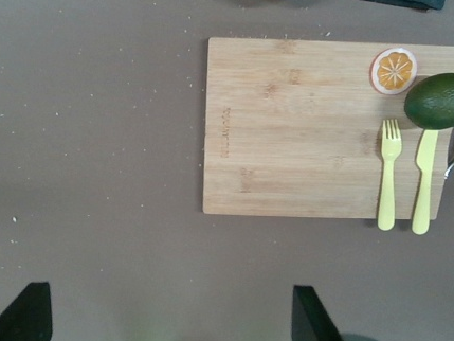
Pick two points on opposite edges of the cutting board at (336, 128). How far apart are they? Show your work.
Actual size ~ 23.4 cm
Edge pixels: (334, 216), (339, 42)
Size in the image = sqrt((339 - 334)**2 + (216 - 42)**2) = 174 px
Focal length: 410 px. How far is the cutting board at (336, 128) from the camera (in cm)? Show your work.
Depth = focal length * actual size / size in the image = 410 * 23.4 / 174 = 55.1 cm
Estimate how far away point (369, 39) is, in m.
0.514
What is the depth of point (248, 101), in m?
0.523
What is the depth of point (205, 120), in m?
0.532
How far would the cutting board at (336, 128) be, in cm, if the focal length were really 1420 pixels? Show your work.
Depth = focal length * actual size / size in the image = 1420 * 23.4 / 174 = 191.0 cm
